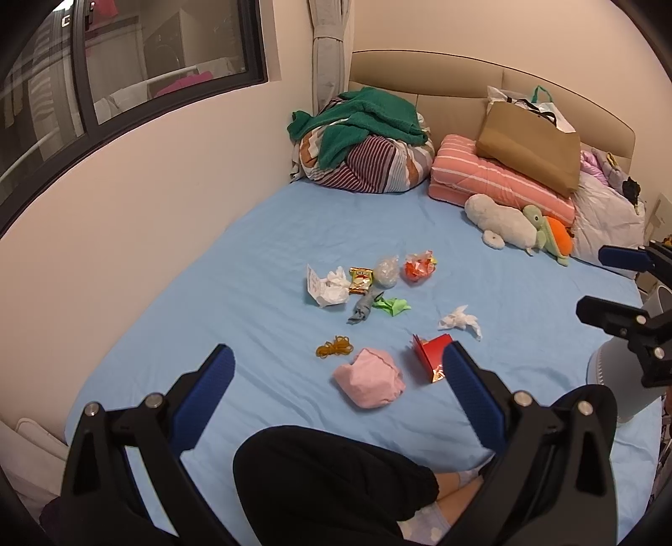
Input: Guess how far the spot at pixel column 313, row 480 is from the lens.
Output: Somewhere near 9.8 in.
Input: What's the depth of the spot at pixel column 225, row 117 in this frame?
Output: About 28.5 in.
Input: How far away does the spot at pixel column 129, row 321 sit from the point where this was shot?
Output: I'd say 24.0 in.
